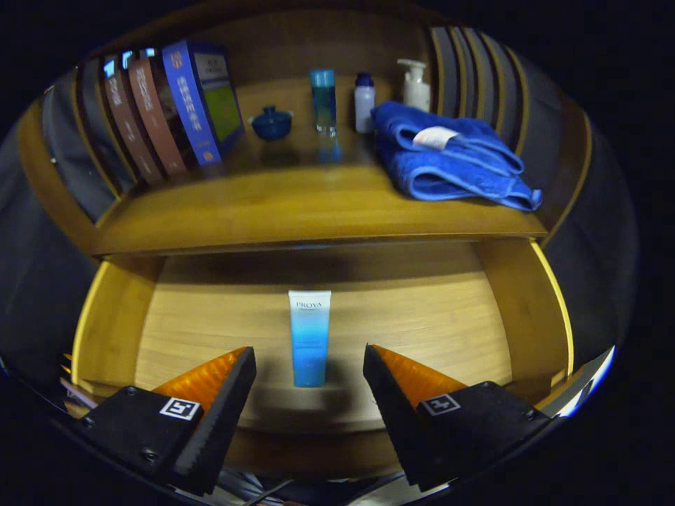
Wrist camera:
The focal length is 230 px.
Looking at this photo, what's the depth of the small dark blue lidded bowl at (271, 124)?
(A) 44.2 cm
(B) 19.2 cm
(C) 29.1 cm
(C) 29.1 cm

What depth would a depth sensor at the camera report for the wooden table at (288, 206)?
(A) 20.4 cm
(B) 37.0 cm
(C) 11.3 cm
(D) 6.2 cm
(A) 20.4 cm

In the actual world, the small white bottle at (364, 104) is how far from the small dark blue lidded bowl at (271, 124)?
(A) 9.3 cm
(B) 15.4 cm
(B) 15.4 cm

